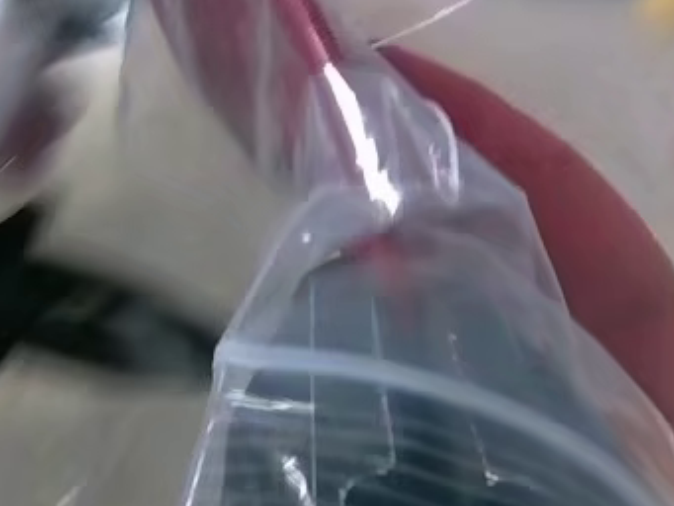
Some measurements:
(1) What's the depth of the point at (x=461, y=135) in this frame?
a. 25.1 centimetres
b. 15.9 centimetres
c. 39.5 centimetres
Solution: b
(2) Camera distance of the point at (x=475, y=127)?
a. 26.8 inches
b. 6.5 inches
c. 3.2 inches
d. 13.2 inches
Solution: b
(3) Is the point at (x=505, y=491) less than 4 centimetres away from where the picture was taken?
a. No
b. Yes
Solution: a
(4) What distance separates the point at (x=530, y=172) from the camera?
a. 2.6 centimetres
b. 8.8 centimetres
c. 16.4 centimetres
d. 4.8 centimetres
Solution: c
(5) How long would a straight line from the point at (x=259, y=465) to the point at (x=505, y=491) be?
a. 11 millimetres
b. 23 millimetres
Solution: b
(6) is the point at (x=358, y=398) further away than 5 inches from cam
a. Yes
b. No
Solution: b
